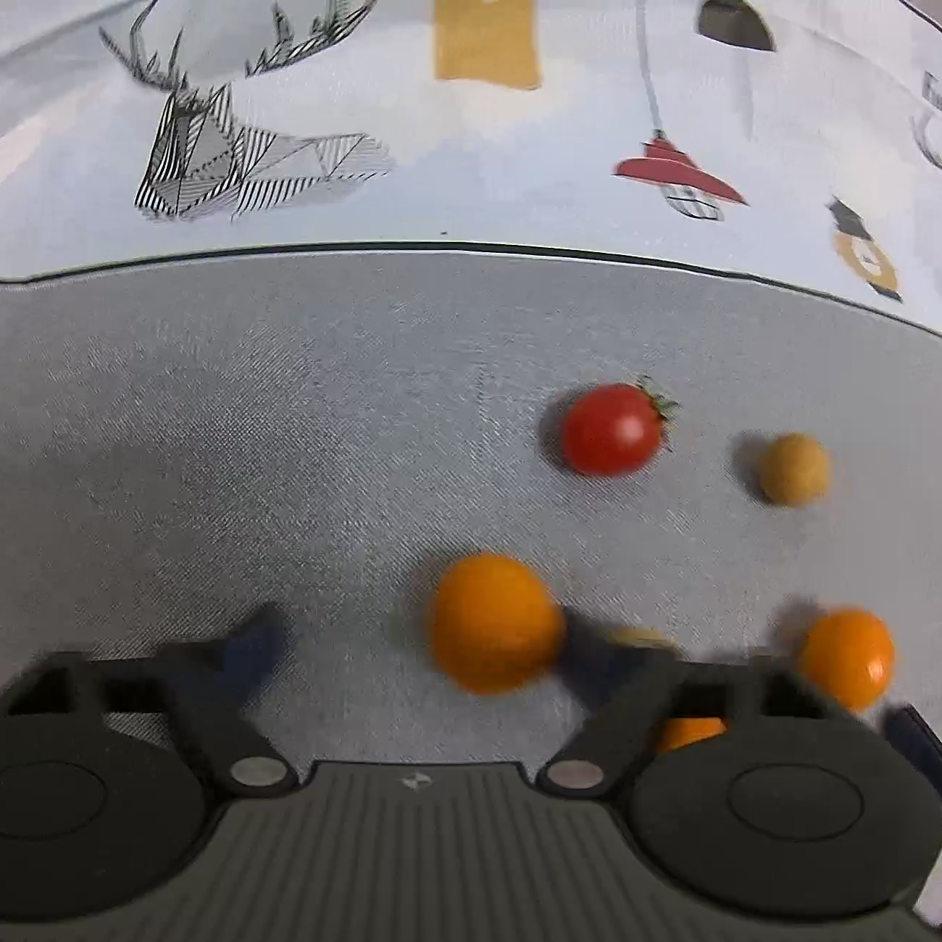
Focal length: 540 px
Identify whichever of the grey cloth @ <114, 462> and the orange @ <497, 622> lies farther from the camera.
the grey cloth
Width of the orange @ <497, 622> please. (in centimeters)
3.6 cm
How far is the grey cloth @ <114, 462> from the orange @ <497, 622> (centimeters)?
13.8 cm
